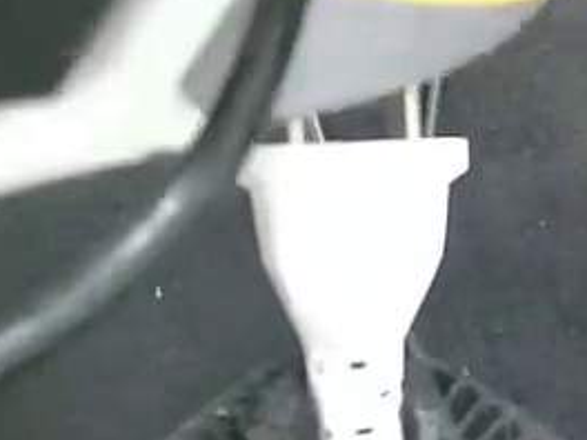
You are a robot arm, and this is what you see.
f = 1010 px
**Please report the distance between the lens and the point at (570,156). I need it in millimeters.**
It's about 194 mm away.

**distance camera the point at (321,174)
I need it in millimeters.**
Roughly 115 mm from the viewpoint.

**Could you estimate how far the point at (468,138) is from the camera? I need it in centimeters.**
Approximately 19.4 cm.

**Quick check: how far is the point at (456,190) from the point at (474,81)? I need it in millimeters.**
~22 mm

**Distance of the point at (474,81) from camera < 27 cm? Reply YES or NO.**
YES

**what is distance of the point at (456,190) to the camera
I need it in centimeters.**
The depth is 19.3 cm.

